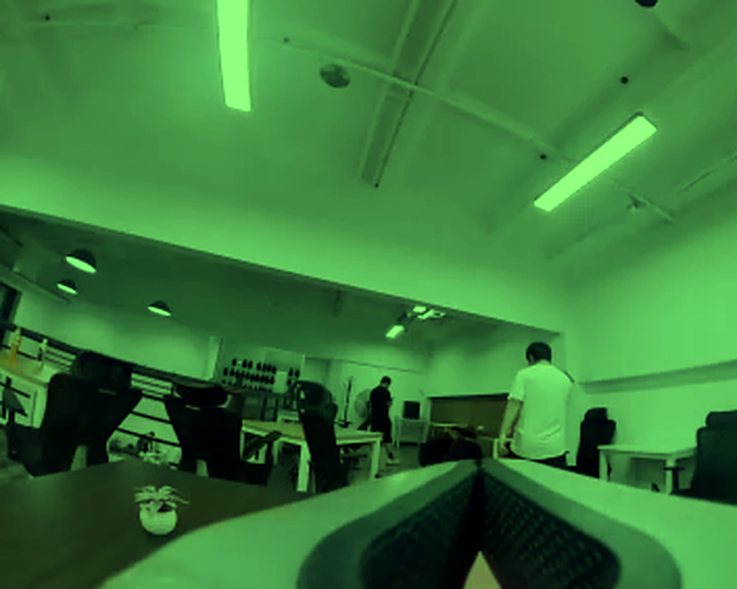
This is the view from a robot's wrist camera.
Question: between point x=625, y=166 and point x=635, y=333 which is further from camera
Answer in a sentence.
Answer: It would be point x=635, y=333.

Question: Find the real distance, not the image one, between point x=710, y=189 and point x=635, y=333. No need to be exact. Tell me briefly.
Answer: Around 166 centimetres.

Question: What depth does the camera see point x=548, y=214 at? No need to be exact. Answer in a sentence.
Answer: The depth is 311 centimetres.

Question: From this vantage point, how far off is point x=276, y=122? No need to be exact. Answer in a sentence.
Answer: That's 313 centimetres.

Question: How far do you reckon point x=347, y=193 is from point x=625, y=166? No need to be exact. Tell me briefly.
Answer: Best guess: 280 centimetres.

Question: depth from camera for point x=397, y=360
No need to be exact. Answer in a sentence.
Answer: It's roughly 520 centimetres from the lens.

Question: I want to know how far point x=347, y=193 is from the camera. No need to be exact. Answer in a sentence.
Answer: Point x=347, y=193 sits about 340 centimetres away.

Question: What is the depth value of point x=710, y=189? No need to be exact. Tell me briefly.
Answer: 168 centimetres, roughly.

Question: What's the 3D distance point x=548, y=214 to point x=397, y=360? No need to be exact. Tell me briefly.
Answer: Approximately 330 centimetres.

